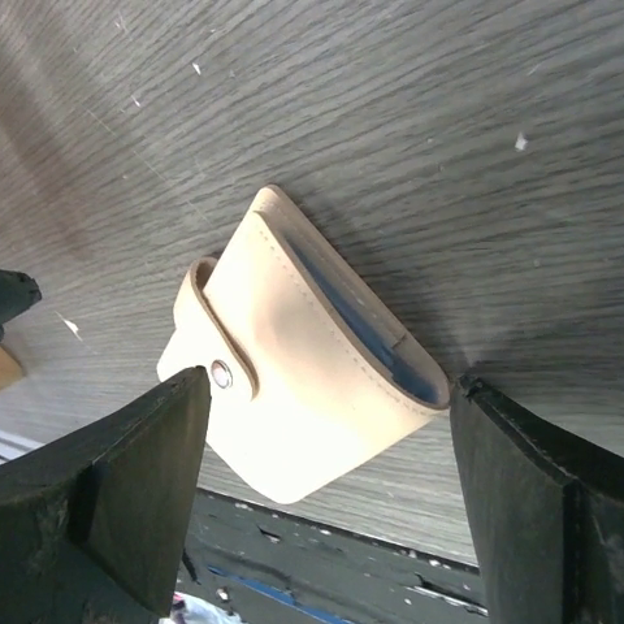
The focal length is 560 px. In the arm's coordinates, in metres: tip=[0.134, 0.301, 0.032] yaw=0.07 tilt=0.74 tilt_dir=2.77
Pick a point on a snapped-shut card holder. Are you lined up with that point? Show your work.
Snapped-shut card holder: pixel (329, 382)
Where the gripper would land if lowered vertically: (334, 382)
Gap right in the picture ≈ -0.002 m
Gap up in the picture ≈ -0.002 m
Picture right, in the arm's axes = (cos(yaw), sin(yaw)) = (cos(0.07), sin(0.07)) = (0.998, 0.070)
Picture up, in the arm's axes = (-sin(yaw), cos(yaw)) = (-0.070, 0.998)
Move = gap right × picture right + gap up × picture up = -0.002 × (0.998, 0.070) + (-0.002) × (-0.070, 0.998) = (-0.002, -0.002) m
Target = tip + move = (0.134, 0.301) + (-0.002, -0.002) = (0.132, 0.299) m
Length of the move = √((-0.002)² + (-0.002)²) = 0.003 m
Lined up (within 0.02 m)? 0.003 < 0.02, so yes
